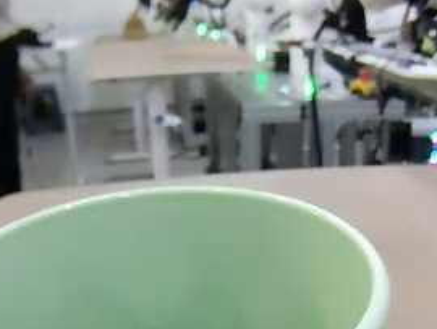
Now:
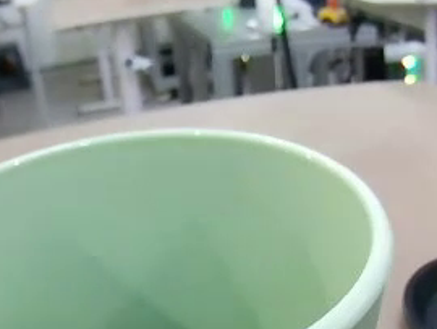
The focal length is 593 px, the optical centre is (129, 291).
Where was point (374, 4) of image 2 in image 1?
[406, 77]
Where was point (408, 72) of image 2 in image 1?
[434, 149]
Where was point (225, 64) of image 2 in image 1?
[254, 127]
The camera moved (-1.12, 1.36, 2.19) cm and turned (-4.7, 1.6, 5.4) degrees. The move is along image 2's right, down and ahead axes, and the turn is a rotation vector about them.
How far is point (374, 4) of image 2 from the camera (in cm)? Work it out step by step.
Match in image 1: (406, 77)
Lens distortion: too large to triangulate
Estimated depth ≈ 182.4 cm
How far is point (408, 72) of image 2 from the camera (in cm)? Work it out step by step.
Match in image 1: (434, 149)
Lens distortion: too large to triangulate
Estimated depth ≈ 257.8 cm
